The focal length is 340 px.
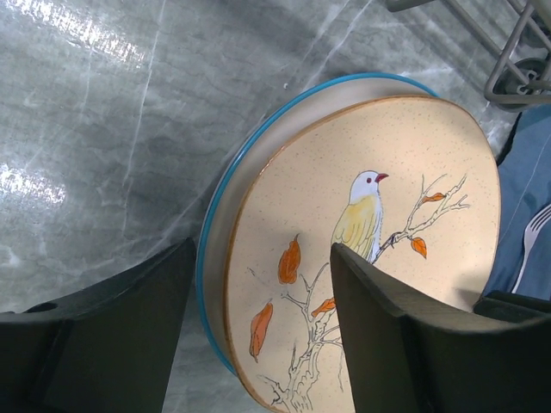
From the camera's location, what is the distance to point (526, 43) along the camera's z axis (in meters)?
0.247

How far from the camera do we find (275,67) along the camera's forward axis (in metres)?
0.174

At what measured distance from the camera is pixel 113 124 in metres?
0.149

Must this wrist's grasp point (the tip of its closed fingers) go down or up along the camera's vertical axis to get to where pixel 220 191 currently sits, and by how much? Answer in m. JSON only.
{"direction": "up", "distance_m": 0.026}

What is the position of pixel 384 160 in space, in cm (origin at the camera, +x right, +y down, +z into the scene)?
(5.7, -2.5, 17.5)

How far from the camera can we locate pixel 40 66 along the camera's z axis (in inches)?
5.23

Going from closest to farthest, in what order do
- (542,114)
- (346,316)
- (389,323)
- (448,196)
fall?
(389,323), (346,316), (448,196), (542,114)

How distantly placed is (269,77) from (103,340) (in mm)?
143

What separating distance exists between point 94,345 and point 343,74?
6.99 inches

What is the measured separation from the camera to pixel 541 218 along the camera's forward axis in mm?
311

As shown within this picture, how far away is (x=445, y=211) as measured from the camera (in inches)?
8.31

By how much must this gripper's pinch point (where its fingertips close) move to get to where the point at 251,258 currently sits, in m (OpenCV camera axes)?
(-0.004, 0.005, 0.004)

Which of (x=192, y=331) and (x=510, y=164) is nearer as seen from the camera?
(x=192, y=331)

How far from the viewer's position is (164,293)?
0.373 feet

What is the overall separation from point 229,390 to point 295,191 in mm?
145

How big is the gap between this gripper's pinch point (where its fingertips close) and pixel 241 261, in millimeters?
11

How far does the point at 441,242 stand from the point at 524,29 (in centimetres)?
17.0

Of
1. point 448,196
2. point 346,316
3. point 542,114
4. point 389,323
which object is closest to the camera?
point 389,323

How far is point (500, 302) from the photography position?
222 mm

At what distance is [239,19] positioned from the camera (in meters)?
0.160

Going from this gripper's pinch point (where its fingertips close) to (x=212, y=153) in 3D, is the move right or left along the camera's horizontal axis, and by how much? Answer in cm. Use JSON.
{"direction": "left", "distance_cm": 2.6}

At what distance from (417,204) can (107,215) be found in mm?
169

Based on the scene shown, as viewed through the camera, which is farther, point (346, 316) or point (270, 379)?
point (270, 379)

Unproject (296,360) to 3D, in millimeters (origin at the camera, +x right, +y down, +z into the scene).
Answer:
(13, 86, 191)

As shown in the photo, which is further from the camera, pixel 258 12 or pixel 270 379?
pixel 270 379

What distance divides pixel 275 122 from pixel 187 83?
46 millimetres

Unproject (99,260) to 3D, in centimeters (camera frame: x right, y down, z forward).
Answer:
(-8.5, 2.5, 16.2)
